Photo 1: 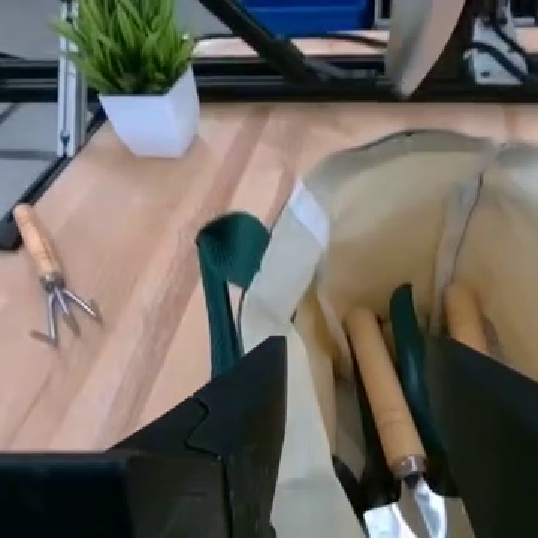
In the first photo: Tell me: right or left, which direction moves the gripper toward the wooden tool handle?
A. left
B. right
B
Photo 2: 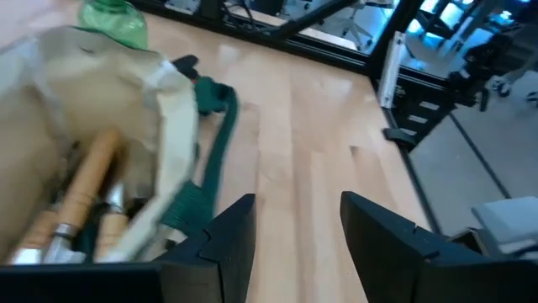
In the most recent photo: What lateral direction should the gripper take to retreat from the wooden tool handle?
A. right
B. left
A
